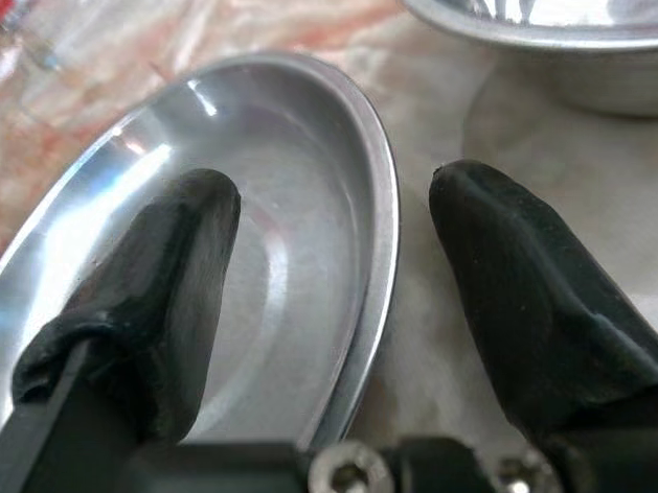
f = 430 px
> I'd like to know which is nearer the camera: the spot at (377, 252) or the spot at (372, 137). Reply in plain English.
Out of the spot at (377, 252) and the spot at (372, 137), closest to the camera is the spot at (377, 252).
> Roughly how far is the spot at (431, 120) from the spot at (228, 186) in the actual scene? Reply in plain English.
The spot at (431, 120) and the spot at (228, 186) are 6.7 centimeters apart.
> whats closer to the camera the spot at (297, 18) or the spot at (458, 218)
Reply in plain English.
Of the two, the spot at (297, 18) and the spot at (458, 218), the one nearest the camera is the spot at (458, 218).
> Between the spot at (228, 186) and the spot at (431, 120), which is at greater depth? Reply in plain English.
Depth comparison of the spot at (228, 186) and the spot at (431, 120): the farther is the spot at (431, 120).
> how far between the spot at (416, 344) and the spot at (458, 218)
Reply in plain English.
The distance separating the spot at (416, 344) and the spot at (458, 218) is roughly 3.0 centimeters.
> In this picture, how far from the camera is the spot at (416, 344)? Reply in plain English.
The distance between the lens and the spot at (416, 344) is 9.3 centimeters.
> Could you tell me how far apart the spot at (372, 137) and the spot at (297, 18) really are? Reply in plain English.
The vector from the spot at (372, 137) to the spot at (297, 18) has a length of 13.1 centimeters.
